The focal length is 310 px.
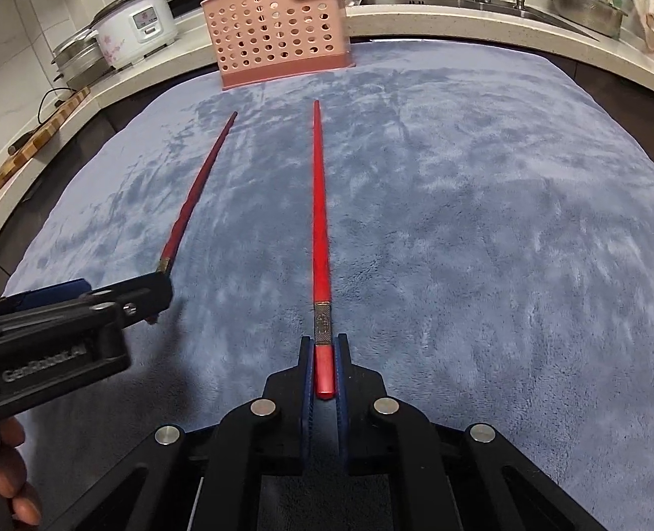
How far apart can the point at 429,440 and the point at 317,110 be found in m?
0.26

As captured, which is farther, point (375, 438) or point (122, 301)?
point (122, 301)

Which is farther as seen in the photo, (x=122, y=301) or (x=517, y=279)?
(x=517, y=279)

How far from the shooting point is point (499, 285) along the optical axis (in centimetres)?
12.3

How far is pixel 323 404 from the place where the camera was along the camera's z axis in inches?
4.37

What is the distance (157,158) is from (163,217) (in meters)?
0.12

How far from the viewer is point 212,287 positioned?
0.15m

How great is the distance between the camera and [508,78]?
247 millimetres

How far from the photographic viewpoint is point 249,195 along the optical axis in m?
0.20

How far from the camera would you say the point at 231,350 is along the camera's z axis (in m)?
0.13

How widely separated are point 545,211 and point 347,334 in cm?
12.8

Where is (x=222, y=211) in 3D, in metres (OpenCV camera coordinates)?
(-0.067, -0.035, 0.191)

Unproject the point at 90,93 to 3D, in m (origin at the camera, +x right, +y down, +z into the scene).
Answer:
(-0.663, -0.489, 0.581)

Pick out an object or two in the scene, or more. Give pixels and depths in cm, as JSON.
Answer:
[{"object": "darker chopstick", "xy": [199, 190], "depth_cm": 21.1}, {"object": "brighter chopstick", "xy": [319, 214], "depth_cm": 16.6}, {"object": "holder", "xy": [274, 33], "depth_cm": 30.1}]

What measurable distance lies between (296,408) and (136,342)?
4.55 inches

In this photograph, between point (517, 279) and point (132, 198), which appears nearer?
point (517, 279)

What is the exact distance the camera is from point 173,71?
0.47 meters

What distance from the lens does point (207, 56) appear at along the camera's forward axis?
44.4 centimetres
